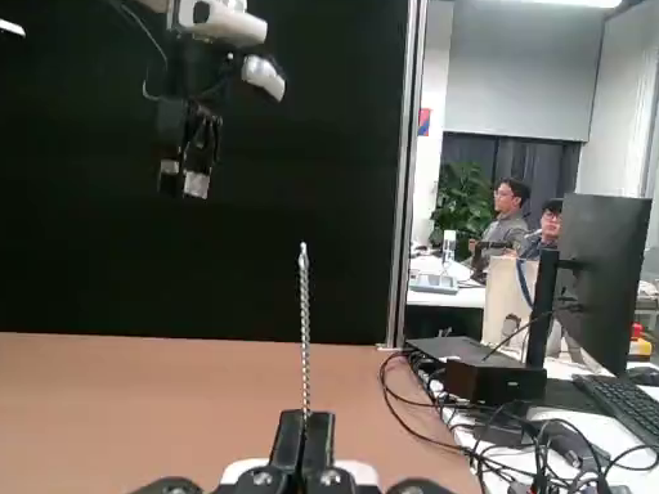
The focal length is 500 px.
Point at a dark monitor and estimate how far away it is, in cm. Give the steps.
Pixel: (603, 234)
Opposite edges: (586, 350), (608, 197)
Apparent size = √((608 − 586)² + (350 − 197)²) = 155 px
Actual size ≈ 31.0 cm
Depth = focal length × actual size / apparent size = 500 × 31.0 / 155 = 100.0 cm
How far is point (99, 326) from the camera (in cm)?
131.3
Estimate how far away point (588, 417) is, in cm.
100.7
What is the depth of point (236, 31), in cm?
51.4
